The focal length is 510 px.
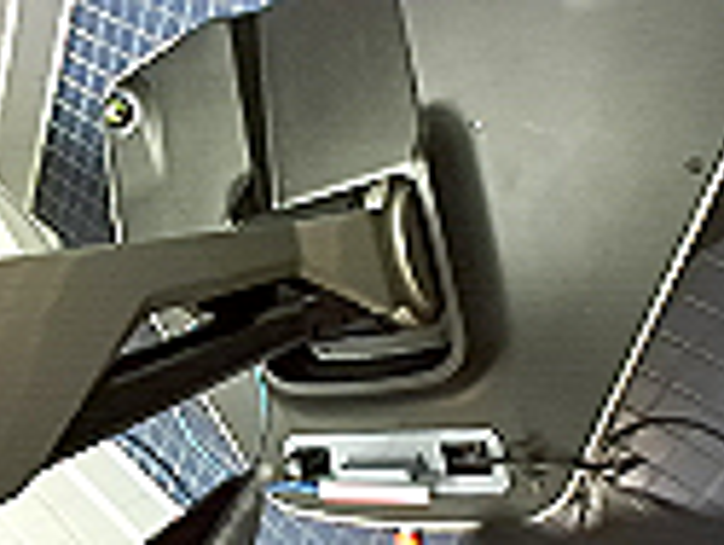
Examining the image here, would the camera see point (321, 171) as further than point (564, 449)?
Yes

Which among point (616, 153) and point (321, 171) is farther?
point (321, 171)

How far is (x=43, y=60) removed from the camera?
3.490 feet

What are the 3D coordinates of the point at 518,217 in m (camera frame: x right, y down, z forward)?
(0.122, -0.043, 0.403)

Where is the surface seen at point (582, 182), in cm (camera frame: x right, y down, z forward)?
(16.3, -6.7, 38.3)

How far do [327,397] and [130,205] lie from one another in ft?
1.099

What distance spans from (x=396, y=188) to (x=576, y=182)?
5.26 inches

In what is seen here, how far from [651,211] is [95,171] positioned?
1.062 metres

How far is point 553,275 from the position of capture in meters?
0.394

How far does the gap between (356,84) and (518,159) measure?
191 mm

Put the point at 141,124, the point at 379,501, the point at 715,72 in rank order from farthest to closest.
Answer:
the point at 141,124 > the point at 379,501 > the point at 715,72

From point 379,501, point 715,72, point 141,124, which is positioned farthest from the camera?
point 141,124

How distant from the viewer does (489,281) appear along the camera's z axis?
16.28 inches

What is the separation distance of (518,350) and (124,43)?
97.6 centimetres

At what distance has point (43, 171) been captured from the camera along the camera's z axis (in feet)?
3.723

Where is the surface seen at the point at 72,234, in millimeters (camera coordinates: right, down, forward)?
(-666, -87, 1132)

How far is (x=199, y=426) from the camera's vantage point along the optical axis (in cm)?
101.2

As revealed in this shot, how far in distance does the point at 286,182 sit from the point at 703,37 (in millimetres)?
366

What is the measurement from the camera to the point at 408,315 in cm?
37.5

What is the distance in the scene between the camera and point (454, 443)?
0.427 m

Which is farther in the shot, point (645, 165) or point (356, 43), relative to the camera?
point (356, 43)

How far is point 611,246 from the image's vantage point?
37.9cm

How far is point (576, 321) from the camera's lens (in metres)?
0.391
